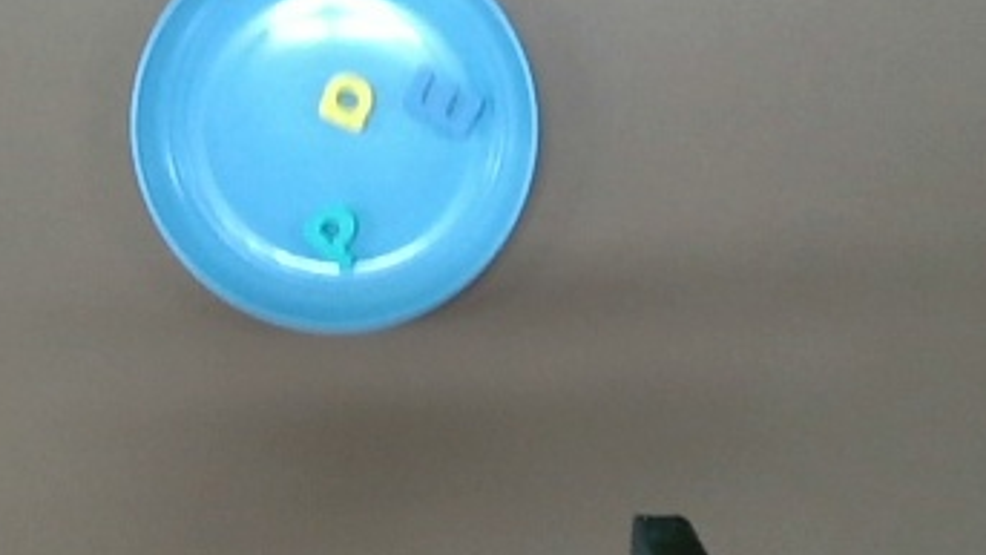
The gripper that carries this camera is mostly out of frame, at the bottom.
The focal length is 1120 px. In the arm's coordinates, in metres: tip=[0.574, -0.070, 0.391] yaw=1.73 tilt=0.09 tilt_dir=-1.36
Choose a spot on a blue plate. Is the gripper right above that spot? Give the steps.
Blue plate: at (332, 99)
Where the gripper would land: (426, 171)
Gap right in the image: about -0.046 m
Gap up in the image: about 0.037 m
Image right, in the arm's axes = (cos(yaw), sin(yaw)) = (cos(1.73), sin(1.73)) = (-0.159, 0.987)
Image up, in the arm's axes = (-sin(yaw), cos(yaw)) = (-0.987, -0.159)
Move = gap right * image right + gap up * image up = -0.046 * (-0.159, 0.987) + 0.037 * (-0.987, -0.159) = (-0.029, -0.051) m
New position = tip + move = (0.574, -0.070) + (-0.029, -0.051) = (0.545, -0.121) m
Length of the move = sqrt((-0.029)^2 + (-0.051)^2) = 0.059 m
Lined up (within 0.02 m)? 0.059 >= 0.02, so no
